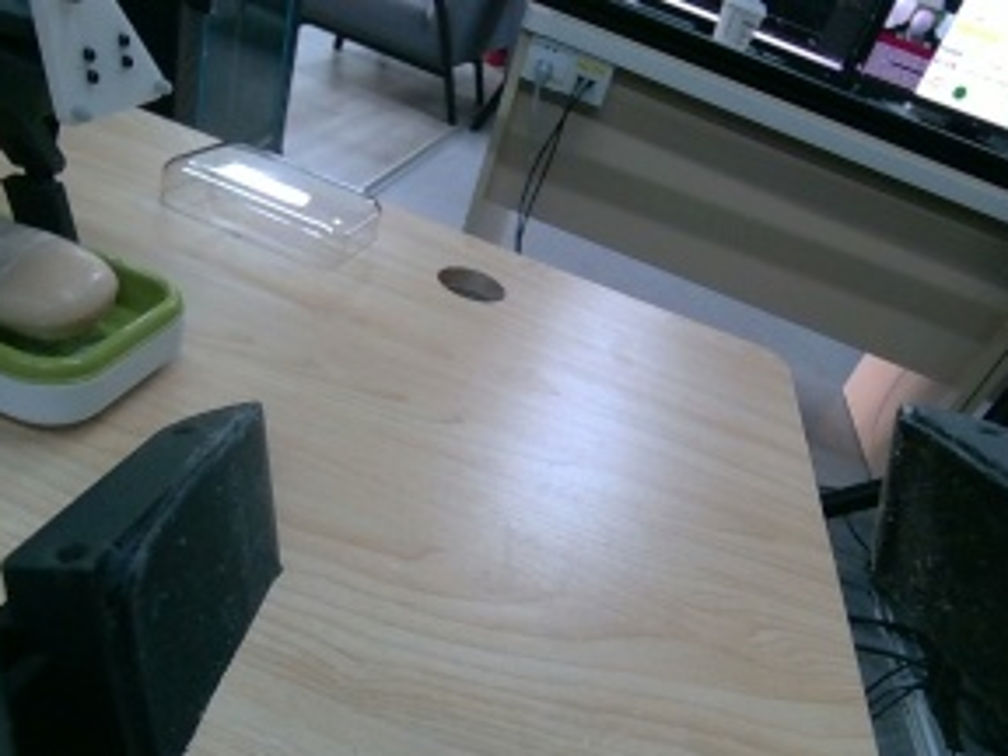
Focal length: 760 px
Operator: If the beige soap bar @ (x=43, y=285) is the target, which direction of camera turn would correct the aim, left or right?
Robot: Left
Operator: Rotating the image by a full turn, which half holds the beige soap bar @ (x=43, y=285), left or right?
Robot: Left
